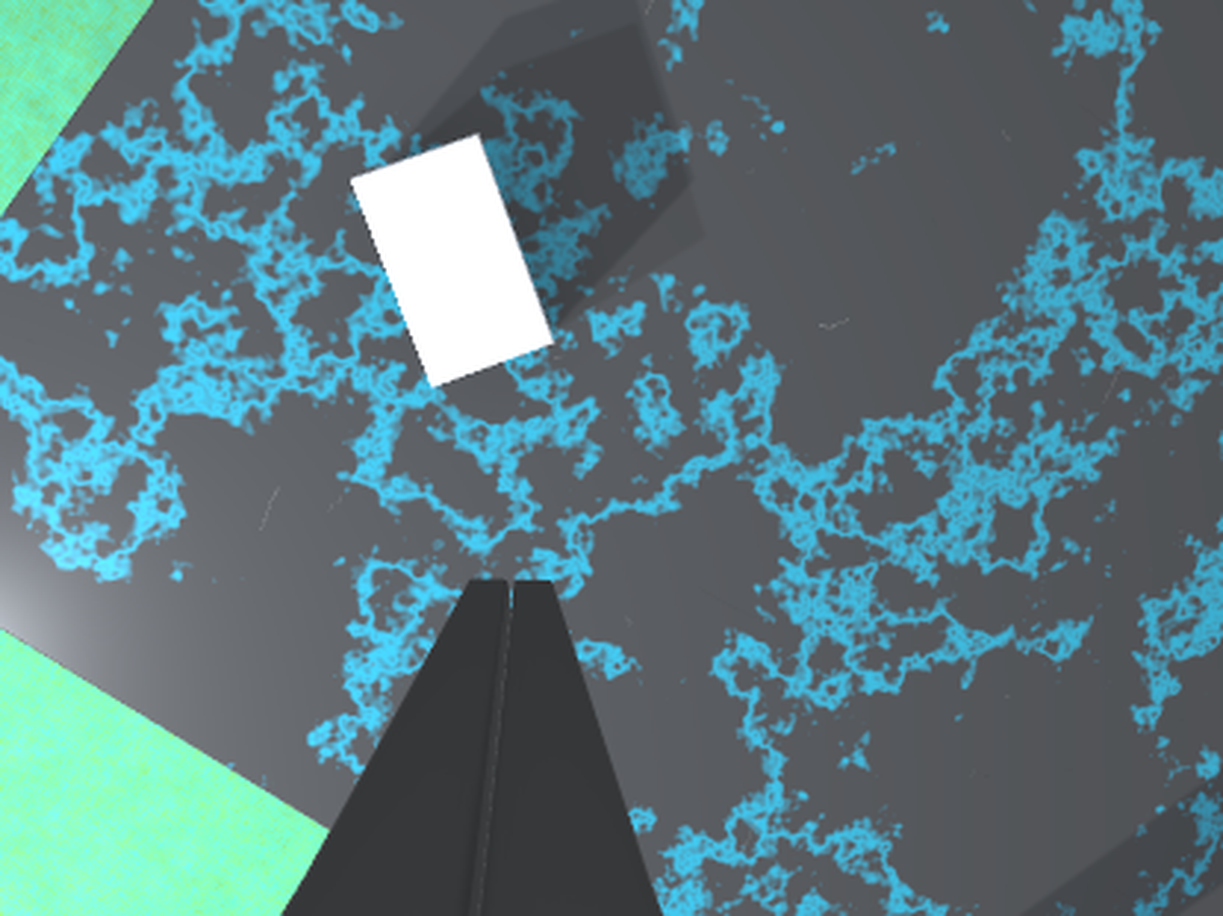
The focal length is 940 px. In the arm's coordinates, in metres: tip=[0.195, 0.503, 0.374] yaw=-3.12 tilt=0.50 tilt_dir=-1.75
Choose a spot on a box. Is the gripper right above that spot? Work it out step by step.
Box: at (452, 260)
Spot straight below the gripper: (502, 364)
Gap right in the picture ≈ -0.020 m
Gap up in the picture ≈ 0.045 m
Picture right, in the arm's axes = (cos(yaw), sin(yaw)) = (cos(-3.12), sin(-3.12)) = (-1.000, -0.022)
Picture up, in the arm's axes = (-sin(yaw), cos(yaw)) = (0.022, -1.000)
Move = gap right × picture right + gap up × picture up = -0.020 × (-1.000, -0.022) + 0.045 × (0.022, -1.000) = (0.021, -0.045) m
New position = tip + move = (0.195, 0.503) + (0.021, -0.045) = (0.216, 0.458) m
Distance to move = √(0.021² + (-0.045)²) = 0.050 m
Lined up (within 0.02 m)? 0.050 ≥ 0.02, so no
